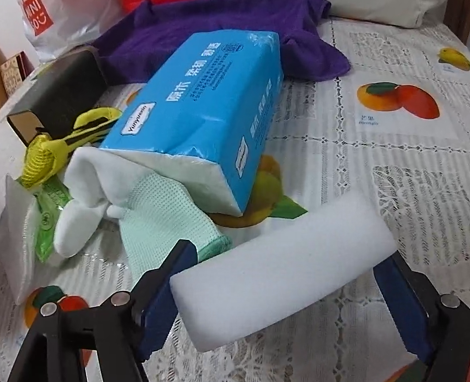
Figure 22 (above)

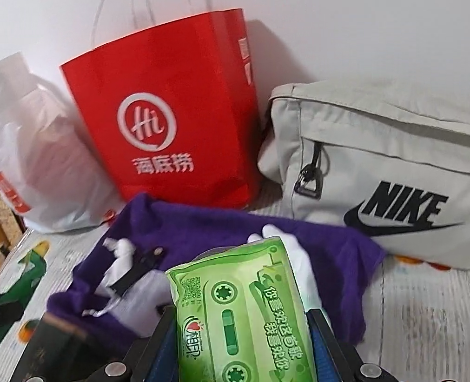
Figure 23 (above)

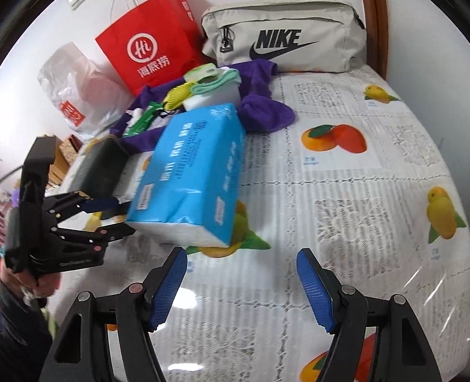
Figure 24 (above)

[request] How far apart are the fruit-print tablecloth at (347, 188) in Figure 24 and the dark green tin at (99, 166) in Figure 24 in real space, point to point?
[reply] Around 345 mm, point to point.
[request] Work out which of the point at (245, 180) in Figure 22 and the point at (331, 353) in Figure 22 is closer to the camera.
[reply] The point at (331, 353) in Figure 22, by the look of it.
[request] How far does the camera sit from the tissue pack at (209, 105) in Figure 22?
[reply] Estimated at 152 mm.
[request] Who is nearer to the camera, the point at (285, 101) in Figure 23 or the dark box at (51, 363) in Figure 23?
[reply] The dark box at (51, 363) in Figure 23.
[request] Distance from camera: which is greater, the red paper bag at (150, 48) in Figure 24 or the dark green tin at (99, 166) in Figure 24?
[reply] The red paper bag is the farther one.
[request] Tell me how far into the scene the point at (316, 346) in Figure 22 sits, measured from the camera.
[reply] Its depth is about 119 mm.
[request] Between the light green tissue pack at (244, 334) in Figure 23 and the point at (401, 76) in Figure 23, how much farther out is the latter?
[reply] Around 251 mm deeper.
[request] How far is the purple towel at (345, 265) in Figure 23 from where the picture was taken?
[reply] The camera is 278 mm from the purple towel at (345, 265) in Figure 23.
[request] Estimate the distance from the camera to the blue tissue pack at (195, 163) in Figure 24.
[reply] Its depth is about 161 mm.
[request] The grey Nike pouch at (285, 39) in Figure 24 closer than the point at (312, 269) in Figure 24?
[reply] No.
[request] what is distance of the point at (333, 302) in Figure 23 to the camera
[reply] Somewhere near 252 mm.
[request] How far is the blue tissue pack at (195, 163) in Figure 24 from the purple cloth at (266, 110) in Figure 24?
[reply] Just about 129 mm.
